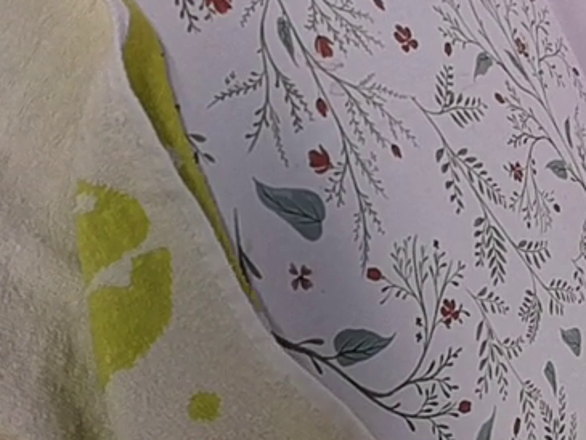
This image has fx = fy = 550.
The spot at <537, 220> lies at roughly 32 centimeters from the camera.
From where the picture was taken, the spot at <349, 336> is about 21 centimeters away.
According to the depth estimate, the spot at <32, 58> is 16 centimeters from the camera.
